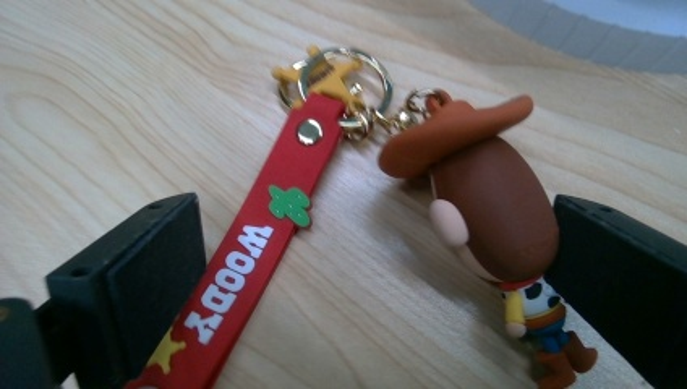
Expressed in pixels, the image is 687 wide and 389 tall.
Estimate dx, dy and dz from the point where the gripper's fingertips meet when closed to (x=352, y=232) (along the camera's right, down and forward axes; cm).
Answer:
(-0.6, 0.4, -1.3)

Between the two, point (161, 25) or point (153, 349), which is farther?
point (161, 25)

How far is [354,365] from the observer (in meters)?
0.09

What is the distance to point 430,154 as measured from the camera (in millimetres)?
85

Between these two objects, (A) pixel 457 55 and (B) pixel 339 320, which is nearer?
(B) pixel 339 320

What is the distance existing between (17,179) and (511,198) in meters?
0.14

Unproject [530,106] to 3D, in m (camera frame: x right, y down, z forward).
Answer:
(0.042, -0.020, 0.078)

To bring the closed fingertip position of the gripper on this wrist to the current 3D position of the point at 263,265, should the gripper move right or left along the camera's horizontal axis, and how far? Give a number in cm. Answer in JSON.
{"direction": "left", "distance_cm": 2.9}

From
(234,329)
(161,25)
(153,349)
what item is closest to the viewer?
(153,349)

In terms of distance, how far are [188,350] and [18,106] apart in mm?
104

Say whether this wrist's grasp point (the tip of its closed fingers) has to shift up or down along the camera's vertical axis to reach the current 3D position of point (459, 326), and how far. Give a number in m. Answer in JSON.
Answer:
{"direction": "down", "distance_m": 0.027}

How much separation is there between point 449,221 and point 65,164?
4.53 inches

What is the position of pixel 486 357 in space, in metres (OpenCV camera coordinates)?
(0.036, 0.041, 0.087)

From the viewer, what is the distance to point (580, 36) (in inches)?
4.72

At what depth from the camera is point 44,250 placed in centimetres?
9.8

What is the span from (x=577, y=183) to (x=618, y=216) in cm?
3.9

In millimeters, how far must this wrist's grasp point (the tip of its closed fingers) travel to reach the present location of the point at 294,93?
47

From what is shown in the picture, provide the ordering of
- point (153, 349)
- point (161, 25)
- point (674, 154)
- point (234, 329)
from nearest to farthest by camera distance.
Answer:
point (153, 349)
point (234, 329)
point (674, 154)
point (161, 25)

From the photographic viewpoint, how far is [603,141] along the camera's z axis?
0.11 m

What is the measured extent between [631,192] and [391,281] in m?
0.08

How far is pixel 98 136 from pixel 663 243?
147mm

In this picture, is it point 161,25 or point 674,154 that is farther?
point 161,25

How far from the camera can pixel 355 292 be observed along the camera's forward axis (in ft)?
0.31

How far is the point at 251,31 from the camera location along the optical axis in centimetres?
13.1

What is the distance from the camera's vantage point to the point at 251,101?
0.388 feet

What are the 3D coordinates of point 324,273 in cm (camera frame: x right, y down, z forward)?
(-0.5, 2.1, 9.5)

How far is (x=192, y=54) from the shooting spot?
0.13 m
